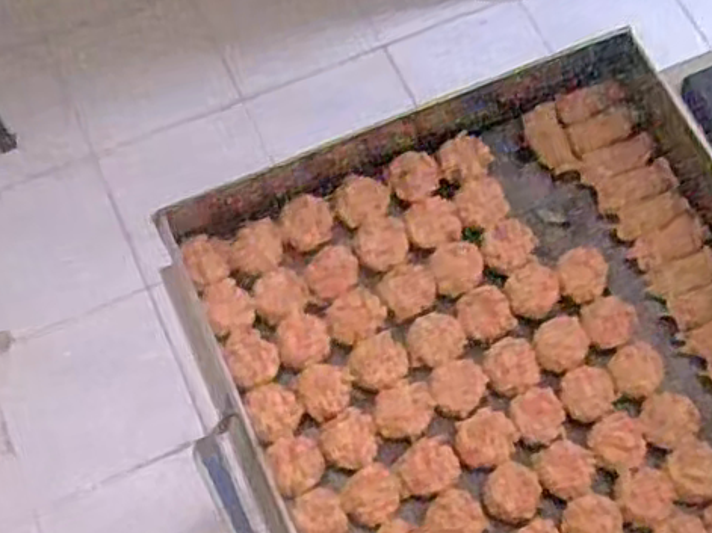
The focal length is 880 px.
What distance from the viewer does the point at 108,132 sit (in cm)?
178.1

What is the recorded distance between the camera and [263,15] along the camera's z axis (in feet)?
5.949

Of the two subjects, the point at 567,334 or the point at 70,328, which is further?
the point at 70,328

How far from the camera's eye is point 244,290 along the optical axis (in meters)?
0.687

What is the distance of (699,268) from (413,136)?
247 mm

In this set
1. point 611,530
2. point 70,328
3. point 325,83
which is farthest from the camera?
point 325,83

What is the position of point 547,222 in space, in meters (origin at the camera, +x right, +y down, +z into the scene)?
(0.155, -0.035, 0.704)

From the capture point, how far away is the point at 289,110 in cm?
187.7

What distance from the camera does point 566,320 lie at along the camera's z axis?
0.668m

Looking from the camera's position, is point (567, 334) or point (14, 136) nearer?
point (567, 334)

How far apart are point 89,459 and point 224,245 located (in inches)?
36.75

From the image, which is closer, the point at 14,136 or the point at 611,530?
the point at 611,530

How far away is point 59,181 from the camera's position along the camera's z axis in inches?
67.70

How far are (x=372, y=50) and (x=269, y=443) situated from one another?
4.369 ft

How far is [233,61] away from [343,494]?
1.362 metres

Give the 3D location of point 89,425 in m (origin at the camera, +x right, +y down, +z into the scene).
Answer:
(-0.452, 0.274, 1.535)

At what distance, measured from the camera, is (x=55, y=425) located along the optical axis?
1.548 m

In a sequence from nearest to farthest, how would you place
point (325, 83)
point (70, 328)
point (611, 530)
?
point (611, 530) < point (70, 328) < point (325, 83)

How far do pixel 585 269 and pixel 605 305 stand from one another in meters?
0.034

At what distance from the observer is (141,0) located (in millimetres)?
1771

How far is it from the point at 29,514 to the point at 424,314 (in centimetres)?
106.9

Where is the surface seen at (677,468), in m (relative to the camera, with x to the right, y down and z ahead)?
(0.235, 0.147, 0.617)

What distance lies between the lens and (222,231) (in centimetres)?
70.0
